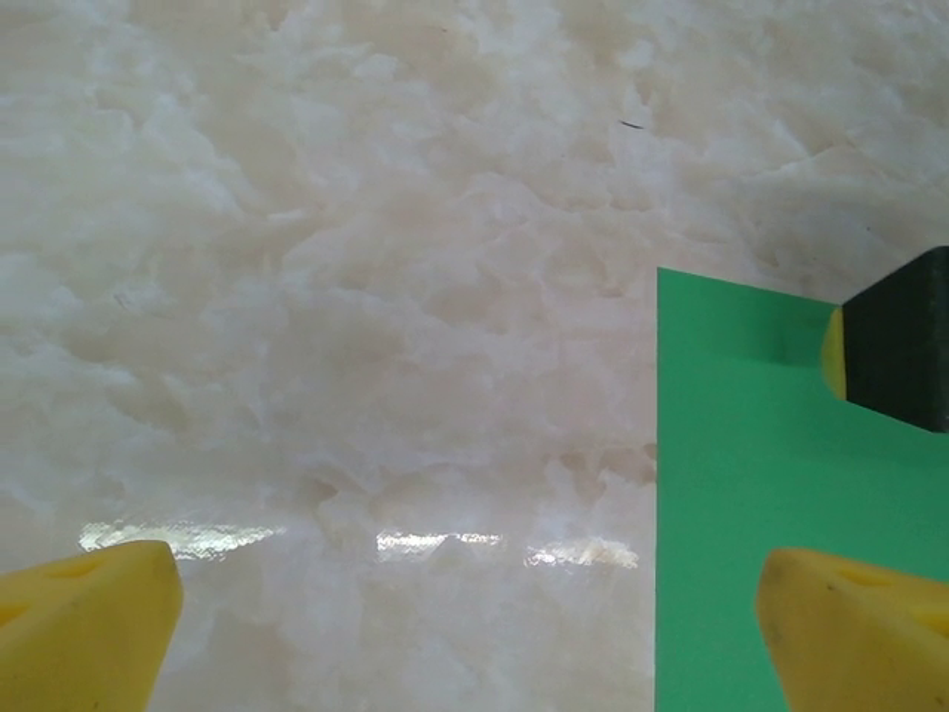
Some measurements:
**Question:** how far do the fingers have to go forward to get to the green sheet seen at column 773, row 463
(A) 133mm (B) 79mm
**Answer:** (A) 133mm

**Question:** How big is the sideways gap from the hand to the green sheet seen at column 773, row 463, and which way?
(A) right: 129mm (B) left: 129mm
**Answer:** (A) right: 129mm

